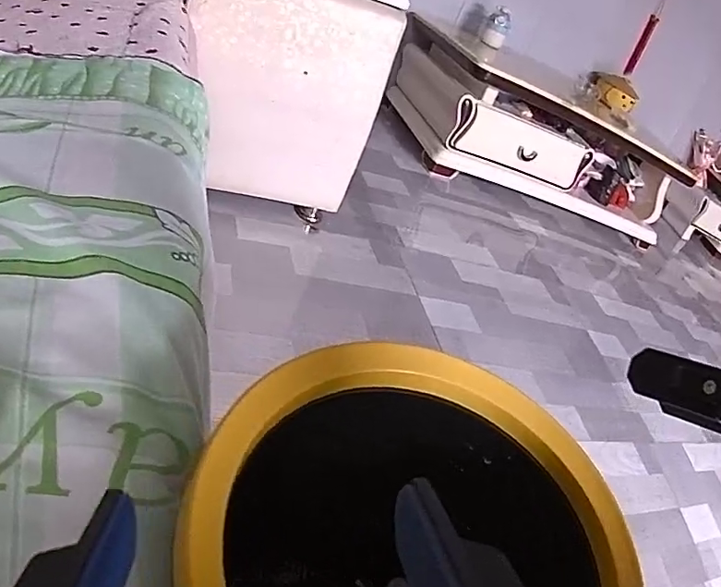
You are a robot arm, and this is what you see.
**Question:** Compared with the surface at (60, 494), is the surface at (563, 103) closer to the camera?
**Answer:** No.

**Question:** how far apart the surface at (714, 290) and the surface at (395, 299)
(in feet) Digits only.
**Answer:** 7.6

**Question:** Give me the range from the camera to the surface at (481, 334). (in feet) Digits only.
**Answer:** 4.4

